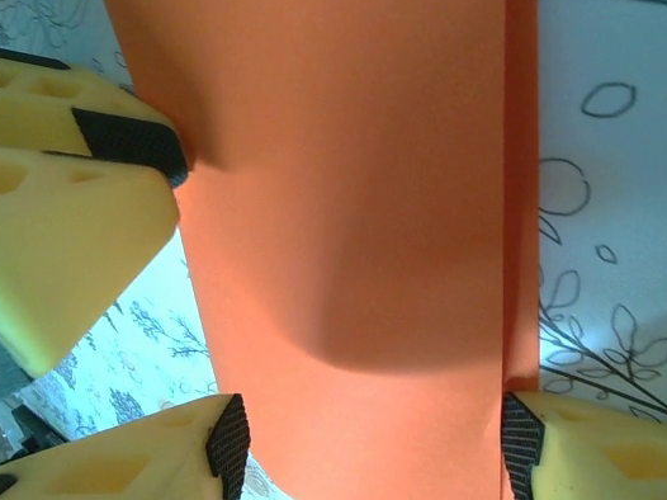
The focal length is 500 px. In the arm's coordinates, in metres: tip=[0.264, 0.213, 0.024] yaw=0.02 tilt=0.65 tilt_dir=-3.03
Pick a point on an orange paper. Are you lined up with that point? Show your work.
Orange paper: pixel (339, 67)
Going straight down, the gripper lands at: (407, 380)
Offset right in the image ~ -0.015 m
Offset up in the image ~ 0.060 m
Image right, in the arm's axes = (cos(yaw), sin(yaw)) = (cos(0.02), sin(0.02)) = (1.000, 0.020)
Image up, in the arm's axes = (-sin(yaw), cos(yaw)) = (-0.020, 1.000)
Move = offset right * image right + offset up * image up = -0.015 * (1.000, 0.020) + 0.060 * (-0.020, 1.000) = (-0.016, 0.060) m
Goal = tip + move = (0.264, 0.213) + (-0.016, 0.060) = (0.248, 0.273) m
Distance to move = sqrt((-0.016)**2 + 0.060**2) = 0.062 m
Lined up (within 0.02 m)? 0.062 >= 0.02, so no
